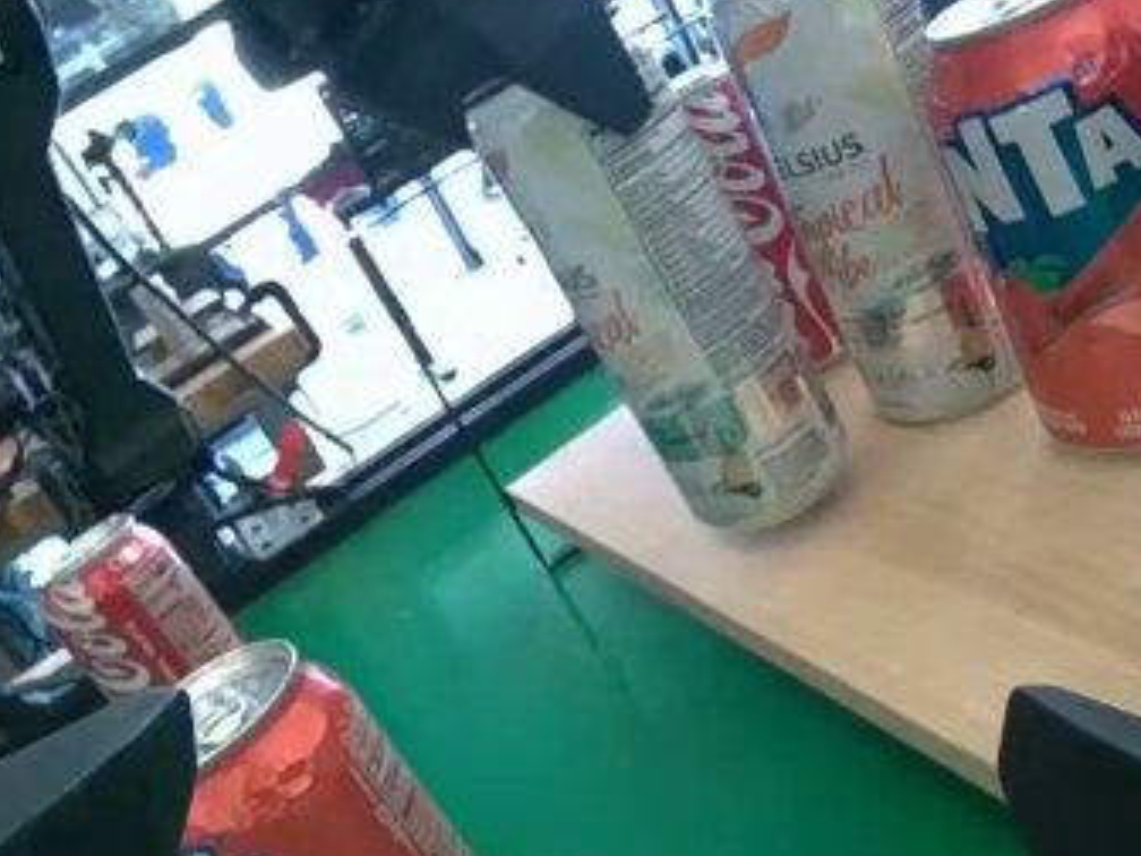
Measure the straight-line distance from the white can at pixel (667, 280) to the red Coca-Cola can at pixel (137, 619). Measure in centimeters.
~28.6 centimeters.
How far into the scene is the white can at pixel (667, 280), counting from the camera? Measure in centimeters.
~31.0 centimeters.
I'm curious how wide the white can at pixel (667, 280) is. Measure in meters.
~0.051 meters.
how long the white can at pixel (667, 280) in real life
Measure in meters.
~0.136 meters.
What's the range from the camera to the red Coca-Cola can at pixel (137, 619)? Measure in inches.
~18.8 inches.
